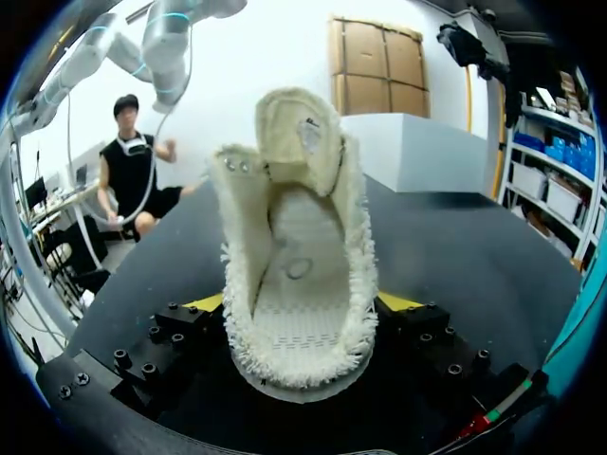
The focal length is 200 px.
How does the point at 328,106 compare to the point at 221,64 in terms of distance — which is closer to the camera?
the point at 328,106

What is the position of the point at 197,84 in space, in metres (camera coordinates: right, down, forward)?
(-0.811, -1.066, 1.098)

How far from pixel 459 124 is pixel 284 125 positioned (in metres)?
1.913

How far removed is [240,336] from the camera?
70 millimetres

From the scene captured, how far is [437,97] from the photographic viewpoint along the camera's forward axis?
1.167 metres

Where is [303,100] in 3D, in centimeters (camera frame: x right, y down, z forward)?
(-0.1, -9.7, 13.6)

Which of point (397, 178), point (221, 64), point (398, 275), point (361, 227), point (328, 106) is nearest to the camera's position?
point (361, 227)

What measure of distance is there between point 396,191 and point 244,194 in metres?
0.291

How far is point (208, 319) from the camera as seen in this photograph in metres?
0.075

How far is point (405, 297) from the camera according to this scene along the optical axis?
12.7 cm

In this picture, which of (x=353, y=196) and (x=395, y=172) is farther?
(x=395, y=172)

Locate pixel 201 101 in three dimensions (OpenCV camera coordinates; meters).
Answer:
(-0.781, -0.935, 1.178)

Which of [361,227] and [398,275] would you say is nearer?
[361,227]

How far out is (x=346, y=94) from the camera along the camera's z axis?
1165 mm

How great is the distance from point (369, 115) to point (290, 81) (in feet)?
3.803

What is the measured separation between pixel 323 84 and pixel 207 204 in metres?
1.377

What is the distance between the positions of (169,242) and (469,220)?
0.416 metres

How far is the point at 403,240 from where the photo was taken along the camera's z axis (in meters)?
0.196

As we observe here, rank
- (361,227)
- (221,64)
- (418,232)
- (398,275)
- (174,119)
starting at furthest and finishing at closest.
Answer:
1. (174,119)
2. (221,64)
3. (418,232)
4. (398,275)
5. (361,227)

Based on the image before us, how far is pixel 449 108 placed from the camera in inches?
47.35

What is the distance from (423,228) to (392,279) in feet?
0.359

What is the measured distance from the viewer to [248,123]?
1.312 m

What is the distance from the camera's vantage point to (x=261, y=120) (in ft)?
0.486
